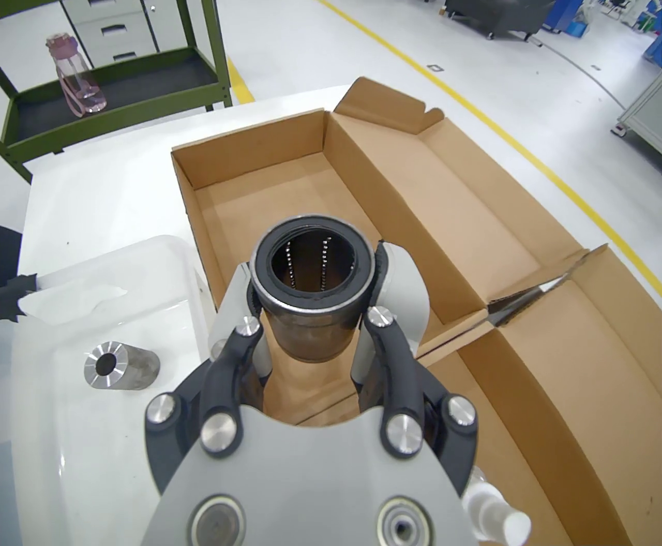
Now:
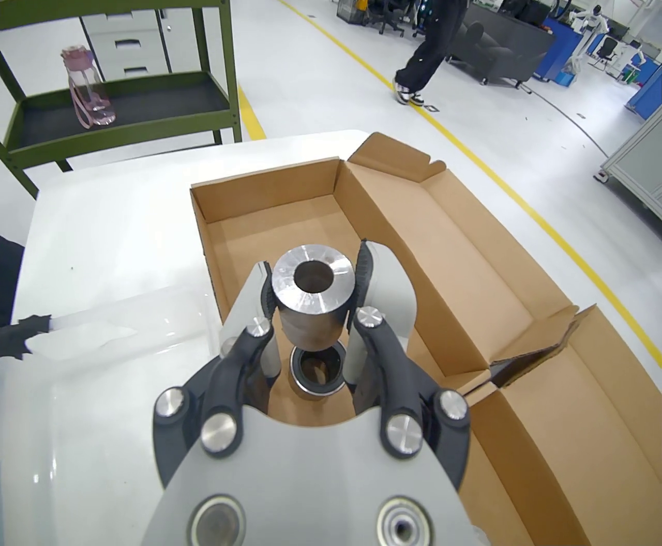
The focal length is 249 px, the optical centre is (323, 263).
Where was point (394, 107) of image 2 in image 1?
[393, 67]
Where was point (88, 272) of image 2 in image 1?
[83, 245]
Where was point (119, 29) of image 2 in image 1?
[104, 16]
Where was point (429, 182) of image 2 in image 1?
[426, 134]
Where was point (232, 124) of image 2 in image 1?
[223, 97]
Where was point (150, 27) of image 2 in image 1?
[135, 10]
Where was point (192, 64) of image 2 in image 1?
[178, 42]
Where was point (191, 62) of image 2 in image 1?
[177, 39]
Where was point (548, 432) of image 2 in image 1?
[553, 372]
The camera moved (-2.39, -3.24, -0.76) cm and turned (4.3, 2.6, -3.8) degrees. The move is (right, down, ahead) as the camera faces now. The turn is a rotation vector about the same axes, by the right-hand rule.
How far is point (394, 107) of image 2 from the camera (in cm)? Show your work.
Match in image 1: (393, 67)
Lens distortion: too large to triangulate
Depth ≈ 192.6 cm
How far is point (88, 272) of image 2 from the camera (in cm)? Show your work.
Match in image 1: (83, 245)
Lens distortion: too large to triangulate
Depth ≈ 29.9 cm
